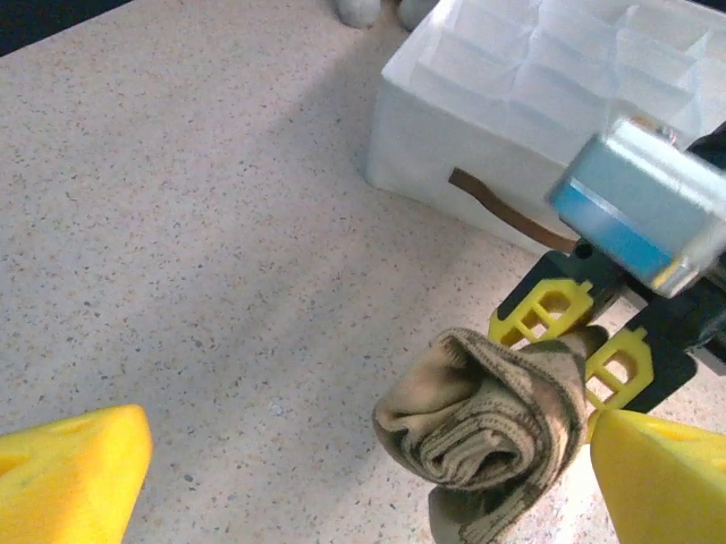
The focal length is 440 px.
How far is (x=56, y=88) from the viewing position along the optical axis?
1.325ft

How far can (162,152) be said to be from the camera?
0.39m

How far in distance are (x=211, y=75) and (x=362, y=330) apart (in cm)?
30.8

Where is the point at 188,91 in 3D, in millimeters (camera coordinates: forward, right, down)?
(427, -170, -176)

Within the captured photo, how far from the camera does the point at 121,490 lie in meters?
0.09

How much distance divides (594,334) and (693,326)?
32 mm

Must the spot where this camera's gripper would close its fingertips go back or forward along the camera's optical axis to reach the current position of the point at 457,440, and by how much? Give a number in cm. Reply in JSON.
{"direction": "forward", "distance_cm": 5.4}

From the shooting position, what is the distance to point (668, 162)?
0.350ft

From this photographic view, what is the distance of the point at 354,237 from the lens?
1.212 ft

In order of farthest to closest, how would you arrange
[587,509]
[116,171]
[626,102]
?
1. [626,102]
2. [116,171]
3. [587,509]

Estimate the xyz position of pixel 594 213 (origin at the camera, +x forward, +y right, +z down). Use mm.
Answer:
(115, 61, -15)

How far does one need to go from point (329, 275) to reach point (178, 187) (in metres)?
0.15

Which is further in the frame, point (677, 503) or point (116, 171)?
point (116, 171)

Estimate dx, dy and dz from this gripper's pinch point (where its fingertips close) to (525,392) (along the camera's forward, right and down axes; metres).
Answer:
(0.049, 0.052, 0.005)

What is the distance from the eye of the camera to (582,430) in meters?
0.15

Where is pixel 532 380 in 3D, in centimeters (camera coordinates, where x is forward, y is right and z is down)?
(14.8, 5.7, 3.7)

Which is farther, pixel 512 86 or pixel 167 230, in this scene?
pixel 512 86

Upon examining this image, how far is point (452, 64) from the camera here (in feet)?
1.21

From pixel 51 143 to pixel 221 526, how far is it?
33.6 cm

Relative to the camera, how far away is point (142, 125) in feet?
1.30

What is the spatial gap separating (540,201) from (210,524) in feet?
1.02

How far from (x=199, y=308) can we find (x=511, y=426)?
9.60 inches

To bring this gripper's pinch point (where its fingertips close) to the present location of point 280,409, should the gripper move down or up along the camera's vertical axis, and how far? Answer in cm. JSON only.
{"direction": "down", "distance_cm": 5.7}

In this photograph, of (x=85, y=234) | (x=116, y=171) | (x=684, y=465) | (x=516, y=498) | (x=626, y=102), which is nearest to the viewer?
(x=684, y=465)

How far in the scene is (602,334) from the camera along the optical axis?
171mm

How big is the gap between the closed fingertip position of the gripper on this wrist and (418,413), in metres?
0.07

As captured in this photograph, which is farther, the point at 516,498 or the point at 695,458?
the point at 516,498
